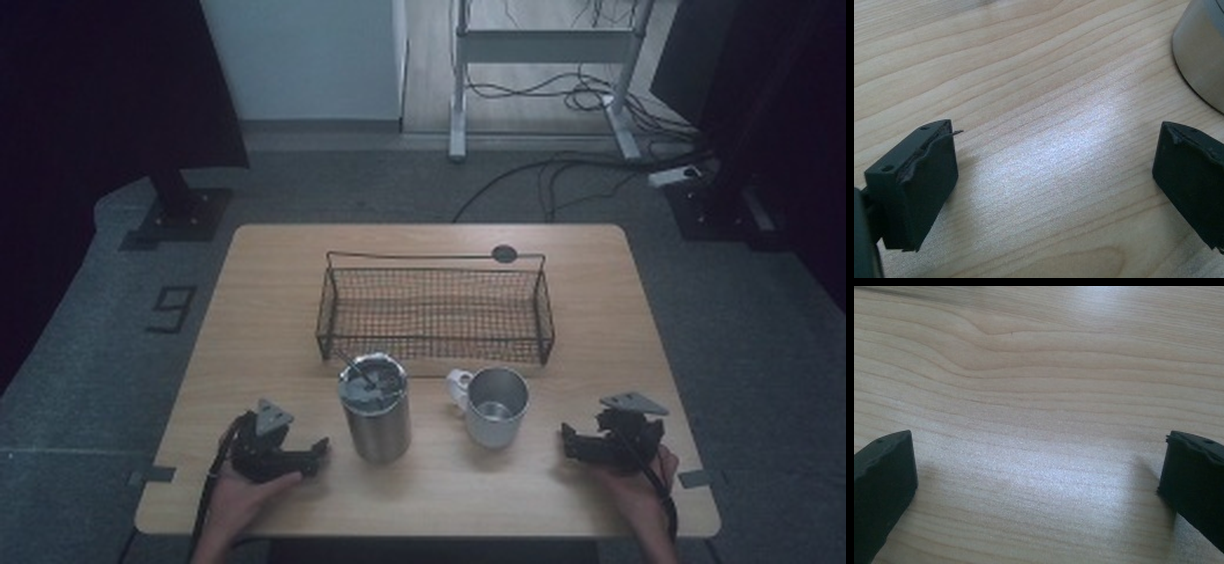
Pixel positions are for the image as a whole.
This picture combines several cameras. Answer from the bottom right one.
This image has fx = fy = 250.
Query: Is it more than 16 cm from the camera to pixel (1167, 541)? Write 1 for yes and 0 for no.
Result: 0
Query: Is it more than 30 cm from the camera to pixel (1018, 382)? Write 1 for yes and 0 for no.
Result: 0
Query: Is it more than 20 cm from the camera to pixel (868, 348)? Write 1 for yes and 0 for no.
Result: 0
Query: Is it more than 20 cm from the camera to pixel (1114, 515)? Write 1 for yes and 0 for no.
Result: 0
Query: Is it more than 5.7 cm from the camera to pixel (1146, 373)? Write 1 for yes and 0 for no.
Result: 1
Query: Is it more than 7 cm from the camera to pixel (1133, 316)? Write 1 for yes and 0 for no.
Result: 1
